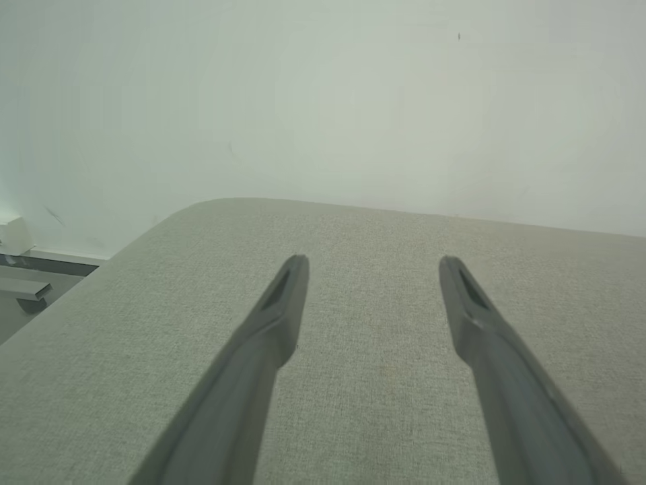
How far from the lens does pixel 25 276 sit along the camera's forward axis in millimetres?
778

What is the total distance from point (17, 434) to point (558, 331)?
15.60 inches

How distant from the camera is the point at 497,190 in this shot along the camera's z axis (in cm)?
62.1

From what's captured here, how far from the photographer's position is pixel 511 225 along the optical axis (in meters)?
0.45

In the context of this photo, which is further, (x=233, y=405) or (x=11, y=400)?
(x=11, y=400)

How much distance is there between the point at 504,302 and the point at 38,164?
982mm

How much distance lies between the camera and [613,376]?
0.21 metres

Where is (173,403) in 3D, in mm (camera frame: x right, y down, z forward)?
(-99, 107, 220)

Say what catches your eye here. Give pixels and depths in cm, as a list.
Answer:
- small white box [2, 228]: 81.1 cm

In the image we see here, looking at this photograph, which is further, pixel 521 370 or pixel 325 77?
pixel 325 77

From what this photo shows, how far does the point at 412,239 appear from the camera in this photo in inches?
15.54

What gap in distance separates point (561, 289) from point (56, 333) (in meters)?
0.46

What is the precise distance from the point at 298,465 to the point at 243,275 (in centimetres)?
19.2

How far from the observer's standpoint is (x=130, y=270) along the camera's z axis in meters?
0.37

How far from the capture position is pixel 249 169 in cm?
70.2

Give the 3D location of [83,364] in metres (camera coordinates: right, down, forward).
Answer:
(-0.178, 0.091, 0.253)

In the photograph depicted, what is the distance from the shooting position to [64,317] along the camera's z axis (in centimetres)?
30.3

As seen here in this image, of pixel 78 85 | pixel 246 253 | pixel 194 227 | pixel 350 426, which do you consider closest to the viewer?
pixel 350 426
